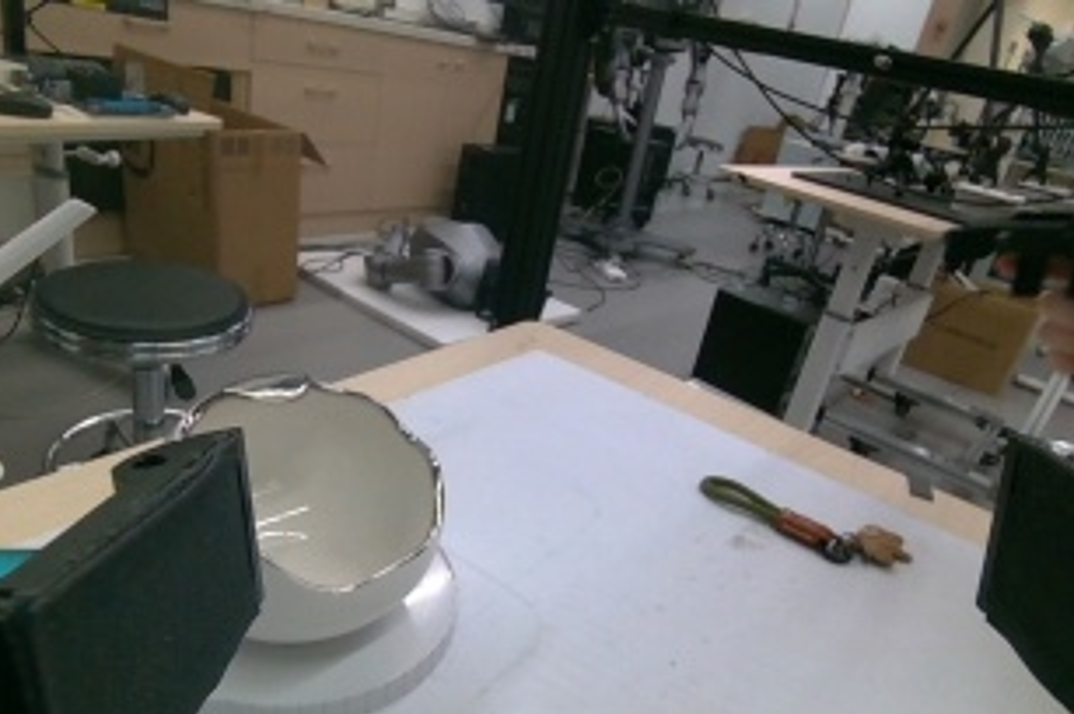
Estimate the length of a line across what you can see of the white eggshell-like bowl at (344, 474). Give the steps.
True size ≈ 12.7 cm
Opposite edges: (288, 379), (367, 622)
Size in pixels = sqrt((367 - 288)^2 + (622 - 379)^2) = 256 px
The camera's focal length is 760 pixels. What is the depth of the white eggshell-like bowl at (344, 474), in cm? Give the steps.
Depth = focal length * true size / size in pixels = 760 * 12.7 / 256 = 37.7 cm
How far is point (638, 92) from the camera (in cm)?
374.0
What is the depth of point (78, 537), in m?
0.061
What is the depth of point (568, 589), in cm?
46.1
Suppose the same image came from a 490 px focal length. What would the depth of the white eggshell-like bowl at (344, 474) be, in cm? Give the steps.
Depth = focal length * true size / size in pixels = 490 * 12.7 / 256 = 24.3 cm
